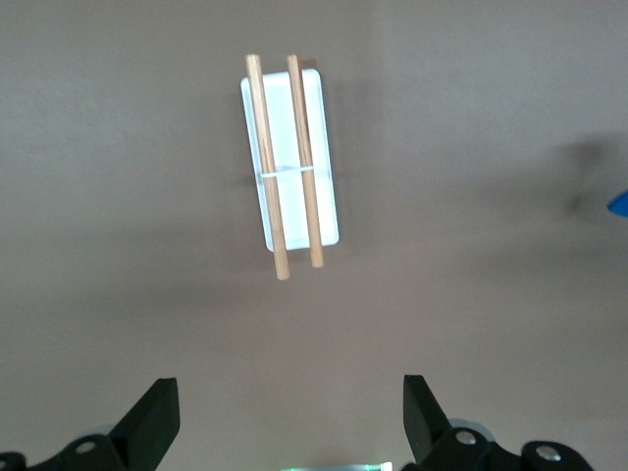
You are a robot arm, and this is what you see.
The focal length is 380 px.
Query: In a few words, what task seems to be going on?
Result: Reaching for an object to pick up
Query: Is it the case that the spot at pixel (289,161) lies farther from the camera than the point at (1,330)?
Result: Nope.
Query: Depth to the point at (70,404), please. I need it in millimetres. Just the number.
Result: 612
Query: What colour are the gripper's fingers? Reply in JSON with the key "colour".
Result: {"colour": "black"}
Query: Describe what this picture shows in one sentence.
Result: A black two-fingered gripper is over a plain greyish-brown surface, facing a pale rectangular object with two wooden sticks lying lengthwise on it, while part of something blue shows at the right edge.
